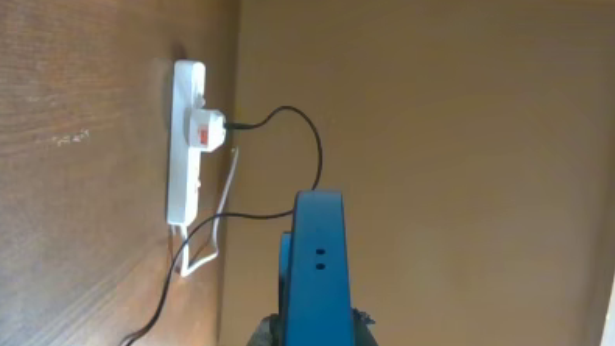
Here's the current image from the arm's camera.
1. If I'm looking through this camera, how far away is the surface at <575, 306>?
About 40.6 inches.
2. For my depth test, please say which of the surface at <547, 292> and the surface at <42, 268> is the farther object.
The surface at <547, 292>.
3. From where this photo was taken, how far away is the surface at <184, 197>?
About 25.1 inches.
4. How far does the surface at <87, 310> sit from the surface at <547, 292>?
About 36.0 inches.
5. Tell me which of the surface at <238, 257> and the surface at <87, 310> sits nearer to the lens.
The surface at <87, 310>.
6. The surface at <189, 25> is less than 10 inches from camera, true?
No.
